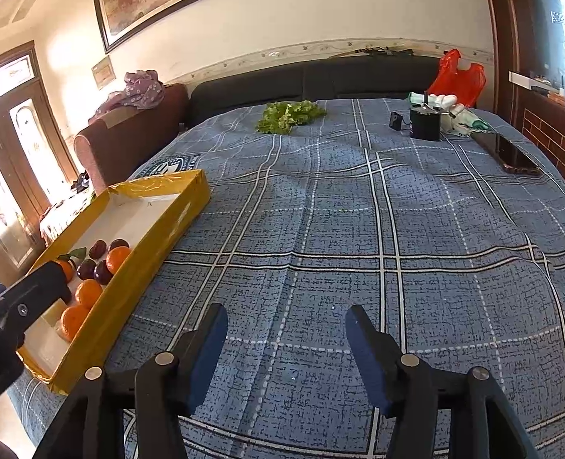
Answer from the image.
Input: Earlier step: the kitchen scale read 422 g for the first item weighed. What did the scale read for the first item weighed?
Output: 422 g
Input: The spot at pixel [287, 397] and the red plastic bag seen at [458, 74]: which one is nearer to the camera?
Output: the spot at pixel [287, 397]
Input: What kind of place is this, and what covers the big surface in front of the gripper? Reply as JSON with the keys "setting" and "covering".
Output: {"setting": "indoor room in a home", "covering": "blue cloth with white lines"}
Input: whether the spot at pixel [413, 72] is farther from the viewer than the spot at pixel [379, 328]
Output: yes
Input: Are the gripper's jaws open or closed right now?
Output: The gripper's jaws are open, with a wide gap between them.
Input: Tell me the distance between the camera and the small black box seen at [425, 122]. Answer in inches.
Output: 13.6 inches
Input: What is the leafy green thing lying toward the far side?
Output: A bunch of leafy greens
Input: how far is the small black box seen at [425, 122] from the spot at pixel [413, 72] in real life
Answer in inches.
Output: 46.6 inches
